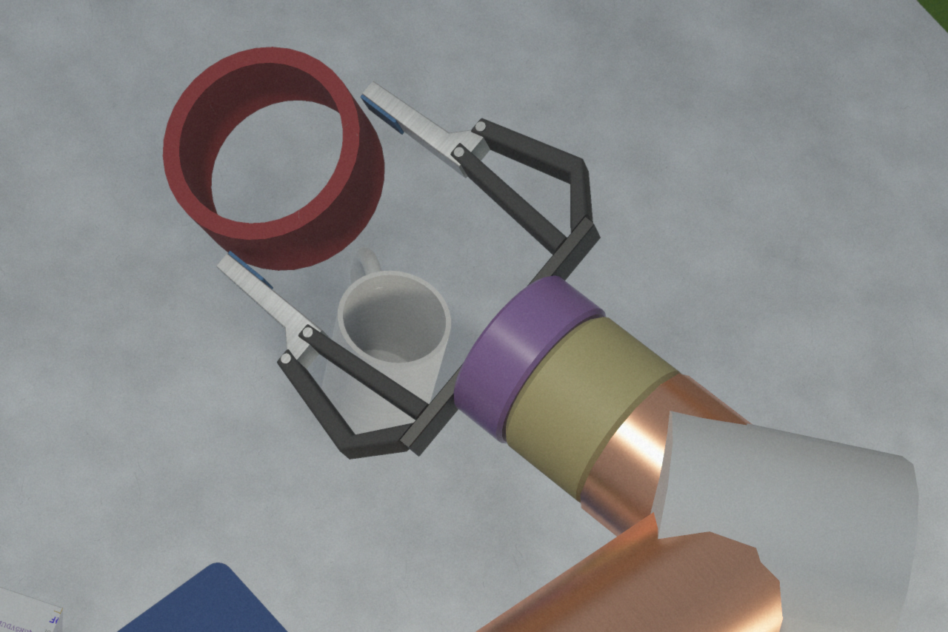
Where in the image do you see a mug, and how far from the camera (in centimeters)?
(387,334), 139.8 centimeters

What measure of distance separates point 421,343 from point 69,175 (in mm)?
253

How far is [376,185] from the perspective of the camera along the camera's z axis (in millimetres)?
1057

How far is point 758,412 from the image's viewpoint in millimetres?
1439

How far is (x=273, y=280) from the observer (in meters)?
1.434

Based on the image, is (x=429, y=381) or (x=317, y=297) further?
(x=317, y=297)

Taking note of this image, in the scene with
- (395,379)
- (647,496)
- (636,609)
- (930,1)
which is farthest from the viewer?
(930,1)

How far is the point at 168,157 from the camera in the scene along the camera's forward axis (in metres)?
1.040

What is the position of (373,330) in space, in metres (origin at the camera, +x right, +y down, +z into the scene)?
(-0.061, 0.009, 1.394)

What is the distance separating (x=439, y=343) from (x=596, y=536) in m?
0.149

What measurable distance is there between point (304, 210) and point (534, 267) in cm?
46.5

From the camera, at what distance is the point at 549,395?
964 mm

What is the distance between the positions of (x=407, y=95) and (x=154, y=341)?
256 mm

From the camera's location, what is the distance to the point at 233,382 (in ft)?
4.560

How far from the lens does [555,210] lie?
1.498 m

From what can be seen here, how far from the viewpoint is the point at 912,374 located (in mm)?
1473

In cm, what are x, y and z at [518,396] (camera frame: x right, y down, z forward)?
(1.9, 3.4, 97.4)

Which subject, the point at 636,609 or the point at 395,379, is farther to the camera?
the point at 395,379
